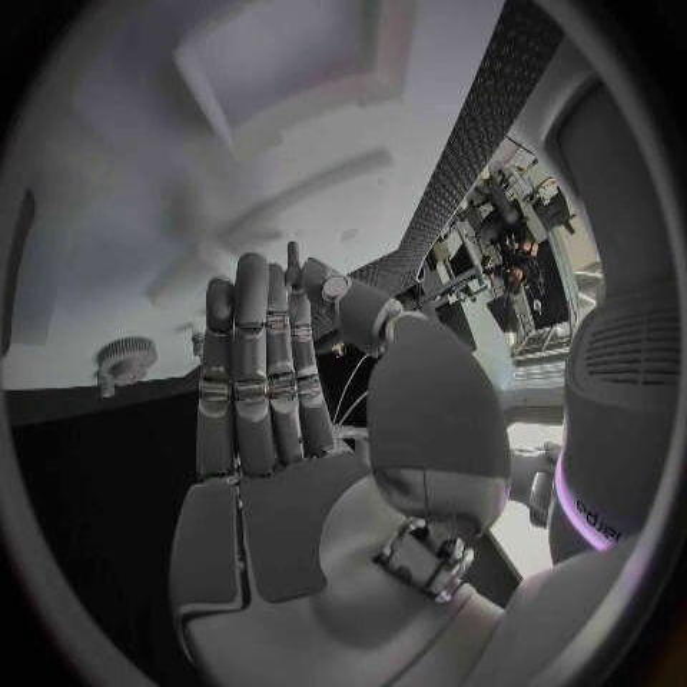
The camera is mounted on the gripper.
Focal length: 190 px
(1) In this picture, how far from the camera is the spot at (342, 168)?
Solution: 9.5 centimetres.
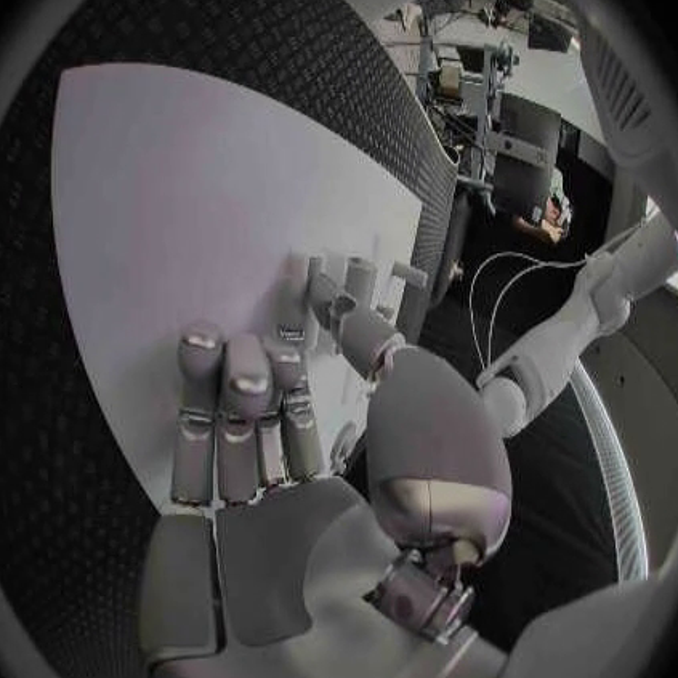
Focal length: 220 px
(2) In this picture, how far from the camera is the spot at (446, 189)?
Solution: 45.2 centimetres.
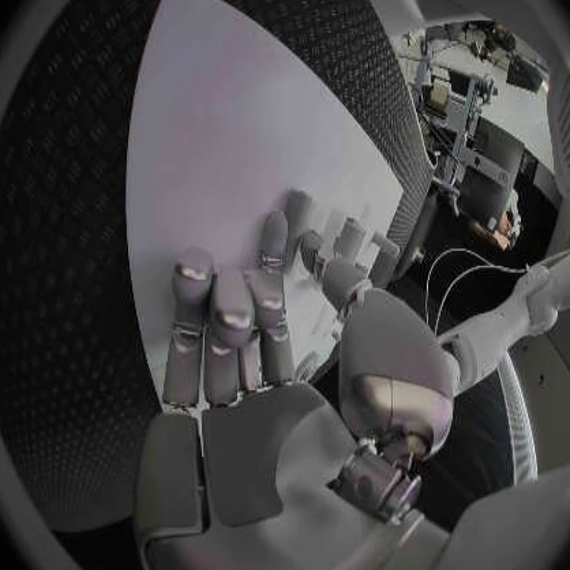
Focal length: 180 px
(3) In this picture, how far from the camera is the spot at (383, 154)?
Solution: 18.9 centimetres.
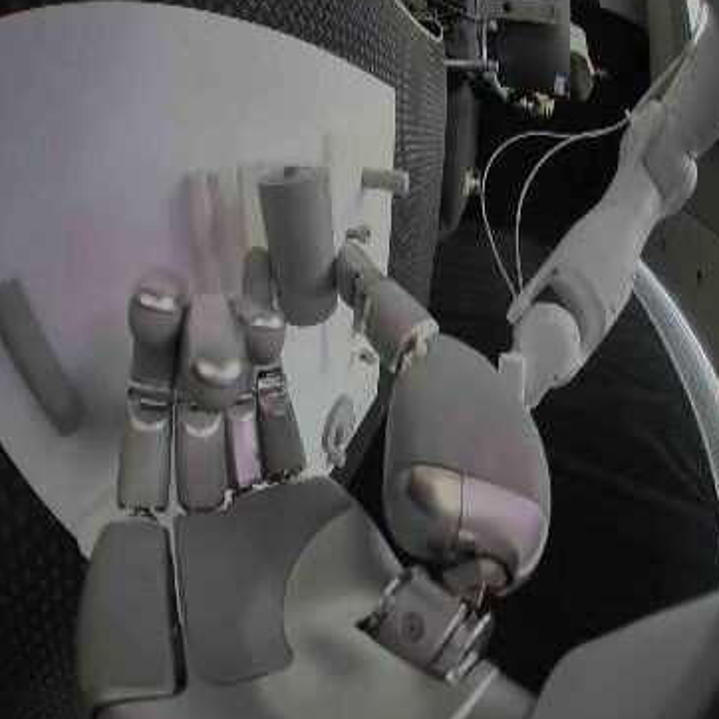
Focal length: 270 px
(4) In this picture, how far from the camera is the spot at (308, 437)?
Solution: 27.8 centimetres.
